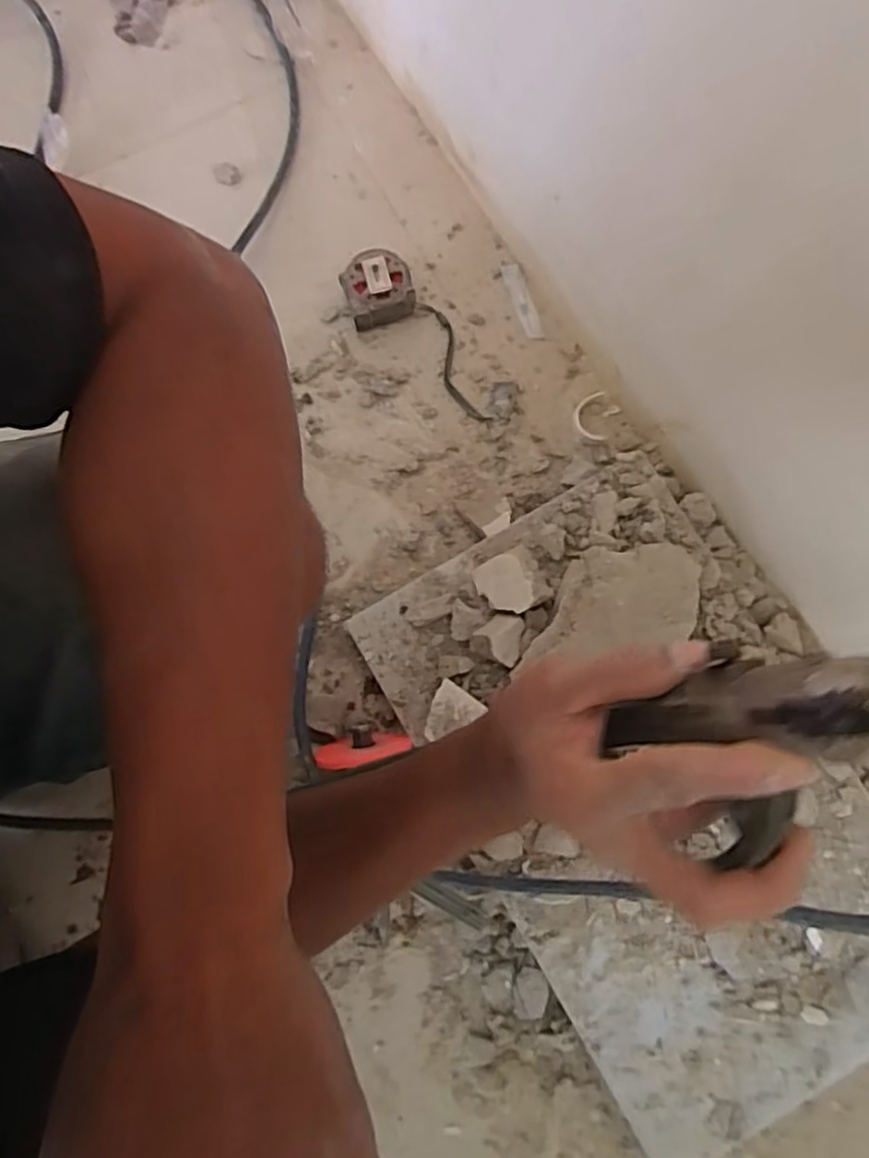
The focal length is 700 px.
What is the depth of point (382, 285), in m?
0.651
